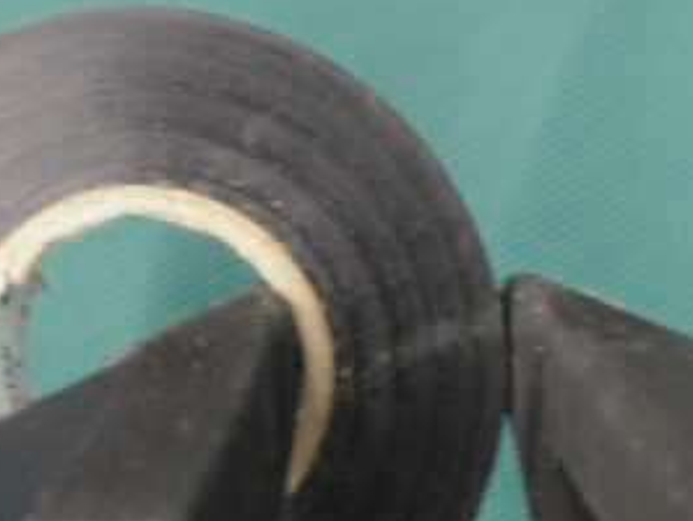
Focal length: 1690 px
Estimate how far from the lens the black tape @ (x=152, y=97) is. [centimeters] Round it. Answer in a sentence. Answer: Along the camera's viewing axis, the black tape @ (x=152, y=97) is 16 cm out.
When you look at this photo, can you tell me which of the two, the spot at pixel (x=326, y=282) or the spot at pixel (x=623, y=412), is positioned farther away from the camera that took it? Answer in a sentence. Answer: Of the two, the spot at pixel (x=326, y=282) and the spot at pixel (x=623, y=412), the farther is the spot at pixel (x=326, y=282).
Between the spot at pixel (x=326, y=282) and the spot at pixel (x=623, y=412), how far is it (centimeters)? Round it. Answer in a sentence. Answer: The spot at pixel (x=326, y=282) lies at a distance from the spot at pixel (x=623, y=412) of about 5 cm.
